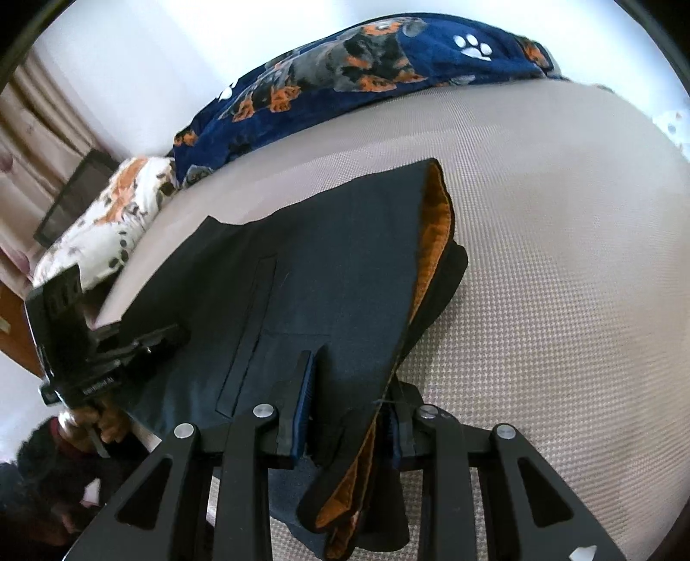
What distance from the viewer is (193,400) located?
15.3cm

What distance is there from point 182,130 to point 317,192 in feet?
1.999

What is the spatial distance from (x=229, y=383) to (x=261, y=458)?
99mm

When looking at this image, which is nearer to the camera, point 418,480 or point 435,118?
point 418,480

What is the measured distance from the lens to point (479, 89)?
28.5 centimetres

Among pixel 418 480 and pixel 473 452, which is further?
pixel 418 480

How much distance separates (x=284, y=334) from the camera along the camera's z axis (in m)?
0.140

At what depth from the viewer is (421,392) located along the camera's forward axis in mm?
125

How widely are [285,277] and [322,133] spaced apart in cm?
33.1

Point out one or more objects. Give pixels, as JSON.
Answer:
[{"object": "floral pillow", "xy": [108, 216]}, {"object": "pants", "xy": [345, 259]}]

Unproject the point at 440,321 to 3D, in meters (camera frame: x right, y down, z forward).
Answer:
(0.054, 0.016, 0.141)

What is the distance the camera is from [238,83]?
47.1cm

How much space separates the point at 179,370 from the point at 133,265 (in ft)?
1.680

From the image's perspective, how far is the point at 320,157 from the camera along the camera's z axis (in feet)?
1.046

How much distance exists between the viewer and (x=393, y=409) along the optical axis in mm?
77

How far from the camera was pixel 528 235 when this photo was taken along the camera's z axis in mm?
143

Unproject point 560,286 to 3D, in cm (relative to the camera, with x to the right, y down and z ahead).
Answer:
(12.8, -0.4, 11.7)

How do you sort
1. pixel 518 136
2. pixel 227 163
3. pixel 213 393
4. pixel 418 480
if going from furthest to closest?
pixel 227 163 > pixel 518 136 > pixel 213 393 > pixel 418 480
